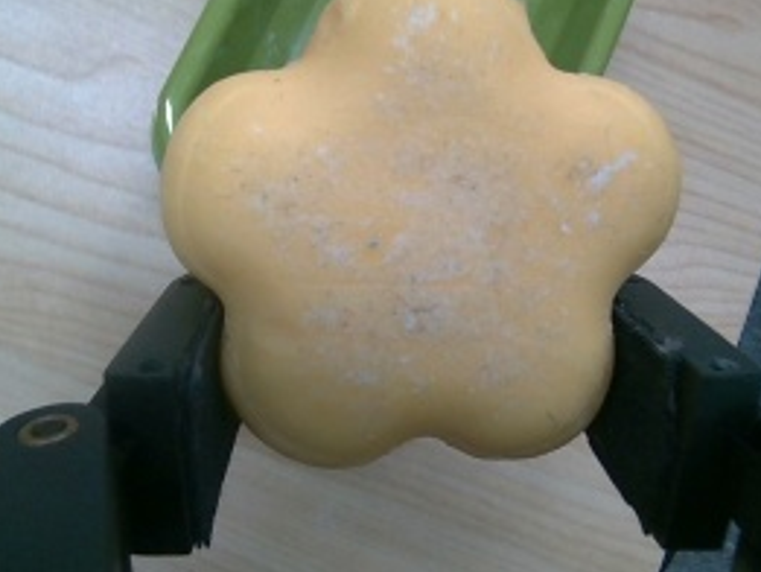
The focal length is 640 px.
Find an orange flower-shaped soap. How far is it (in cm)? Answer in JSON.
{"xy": [424, 185], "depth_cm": 7.5}
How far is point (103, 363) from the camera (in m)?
0.17
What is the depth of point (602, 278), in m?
0.08
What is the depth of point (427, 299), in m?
0.07
